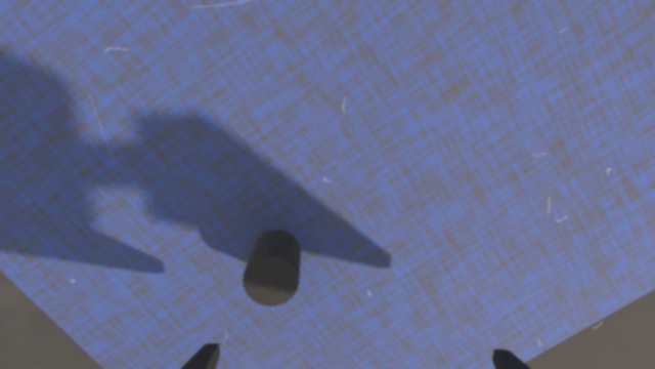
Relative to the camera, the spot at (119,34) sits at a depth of 124 mm.
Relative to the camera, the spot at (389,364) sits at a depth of 163 mm.
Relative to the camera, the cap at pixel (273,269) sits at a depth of 123 mm.
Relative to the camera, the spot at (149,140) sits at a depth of 133 mm.
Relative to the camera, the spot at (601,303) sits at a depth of 159 mm.
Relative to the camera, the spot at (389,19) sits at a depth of 126 mm.
